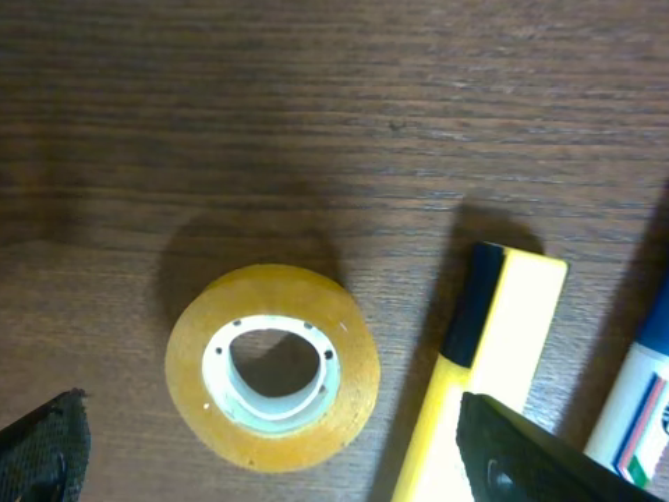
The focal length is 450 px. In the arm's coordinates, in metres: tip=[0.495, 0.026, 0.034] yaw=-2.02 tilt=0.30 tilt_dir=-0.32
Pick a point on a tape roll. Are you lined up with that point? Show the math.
Tape roll: pixel (273, 434)
Going straight down, the gripper lands at: (283, 346)
Offset right in the picture ≈ -0.002 m
Offset up in the picture ≈ -0.019 m
Picture right, in the arm's axes = (cos(yaw), sin(yaw)) = (cos(-2.02), sin(-2.02)) = (-0.434, -0.901)
Picture up, in the arm's axes = (-sin(yaw), cos(yaw)) = (0.901, -0.434)
Move = offset right · picture right + offset up · picture up = -0.002 · (-0.434, -0.901) + (-0.019) · (0.901, -0.434) = (-0.016, 0.010) m
Goal = tip + move = (0.495, 0.026) + (-0.016, 0.010) = (0.479, 0.036) m
Distance to move = √((-0.016)² + 0.010²) = 0.019 m
Lined up (within 0.02 m)? 0.019 < 0.02, so yes
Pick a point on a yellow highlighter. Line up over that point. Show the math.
Yellow highlighter: pixel (491, 350)
Going straight down, the gripper lands at: (283, 346)
Offset right in the picture ≈ 0.054 m
Offset up in the picture ≈ 0.005 m
Picture right, in the arm's axes = (cos(yaw), sin(yaw)) = (cos(-2.02), sin(-2.02)) = (-0.434, -0.901)
Picture up, in the arm's axes = (-sin(yaw), cos(yaw)) = (0.901, -0.434)
Move = offset right · picture right + offset up · picture up = 0.054 · (-0.434, -0.901) + 0.005 · (0.901, -0.434) = (-0.019, -0.051) m
Goal = tip + move = (0.495, 0.026) + (-0.019, -0.051) = (0.476, -0.025) m
Distance to move = √((-0.019)² + (-0.051)²) = 0.054 m
Lined up to begin with (within 0.02 m)? 0.054 ≥ 0.02, so no
